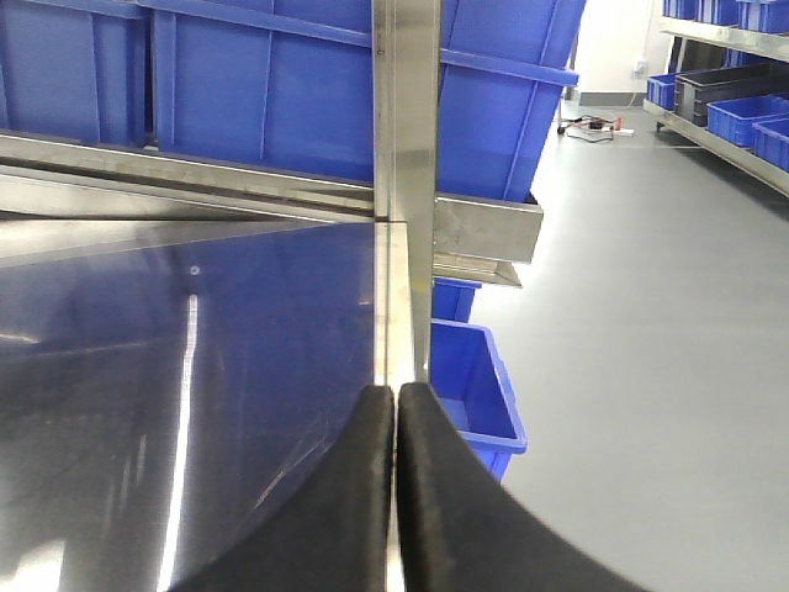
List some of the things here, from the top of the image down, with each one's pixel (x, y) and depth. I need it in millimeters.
- blue plastic bin: [74, 69]; 664 mm
- blue plastic bin: [282, 84]; 677 mm
- blue plastic bin: [734, 121]; 3241 mm
- metal shelving rack: [451, 236]; 719 mm
- blue plastic bin: [453, 300]; 1400 mm
- blue plastic bin: [472, 385]; 1248 mm

